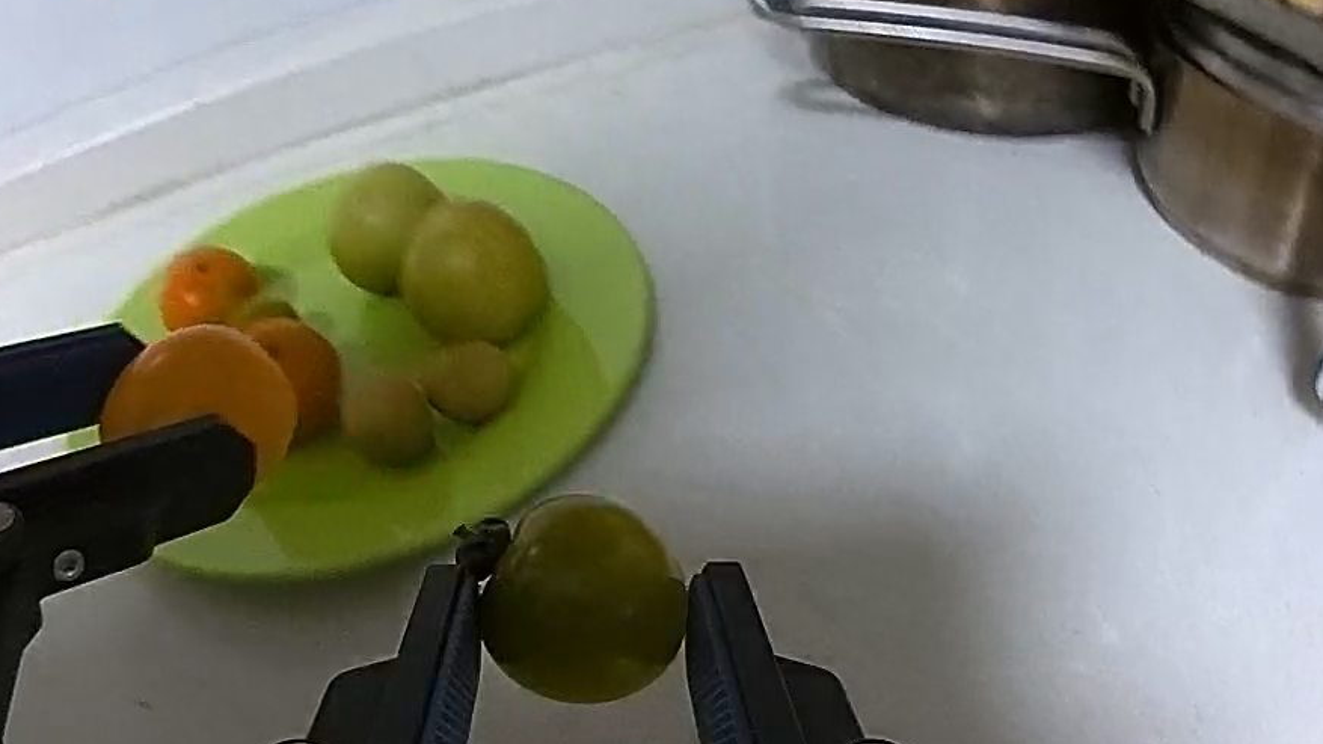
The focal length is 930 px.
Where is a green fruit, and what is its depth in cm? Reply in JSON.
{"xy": [578, 619], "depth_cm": 11.5}
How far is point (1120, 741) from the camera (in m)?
0.191
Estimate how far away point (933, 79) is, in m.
0.399
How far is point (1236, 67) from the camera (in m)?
0.273
